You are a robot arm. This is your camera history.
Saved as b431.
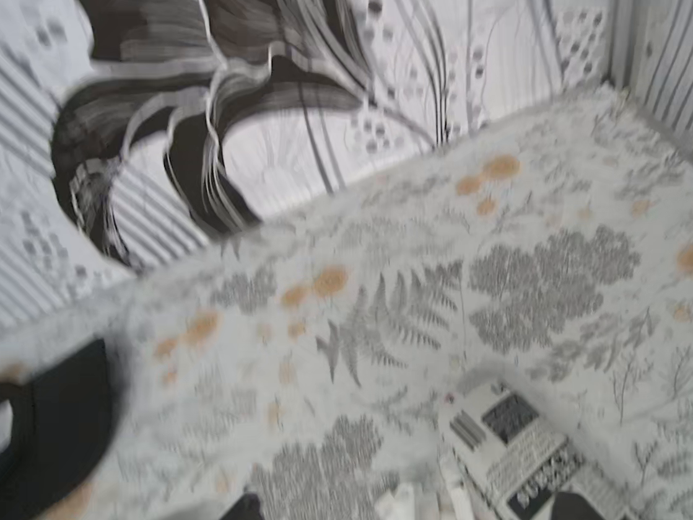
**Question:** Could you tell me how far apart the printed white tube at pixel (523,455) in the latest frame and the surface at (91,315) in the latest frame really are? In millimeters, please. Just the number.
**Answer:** 516

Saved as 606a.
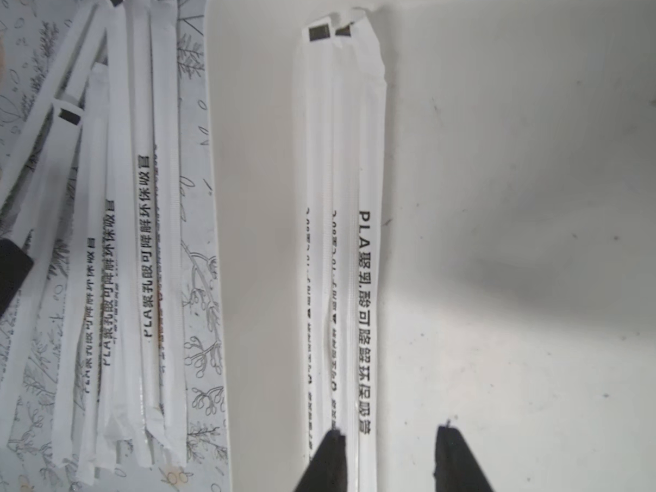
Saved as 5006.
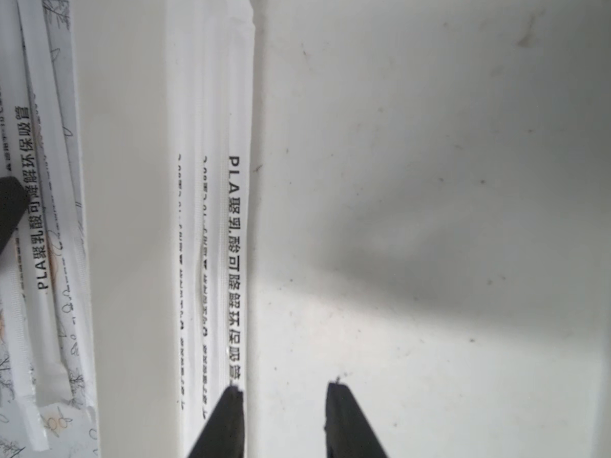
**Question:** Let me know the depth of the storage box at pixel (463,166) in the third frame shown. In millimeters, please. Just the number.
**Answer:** 122

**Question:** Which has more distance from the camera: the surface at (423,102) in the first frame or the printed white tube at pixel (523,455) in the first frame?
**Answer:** surface at (423,102) in the first frame

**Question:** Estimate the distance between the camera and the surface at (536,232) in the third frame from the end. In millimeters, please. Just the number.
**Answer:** 374

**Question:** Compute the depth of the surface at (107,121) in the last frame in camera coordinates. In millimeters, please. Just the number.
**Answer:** 122

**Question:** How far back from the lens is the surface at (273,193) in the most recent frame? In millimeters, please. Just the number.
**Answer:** 140

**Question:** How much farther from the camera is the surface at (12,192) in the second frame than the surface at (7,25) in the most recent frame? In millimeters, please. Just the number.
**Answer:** 98

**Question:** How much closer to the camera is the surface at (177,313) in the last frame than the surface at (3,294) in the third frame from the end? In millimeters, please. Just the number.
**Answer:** 459

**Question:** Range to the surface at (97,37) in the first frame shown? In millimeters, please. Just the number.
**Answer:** 443

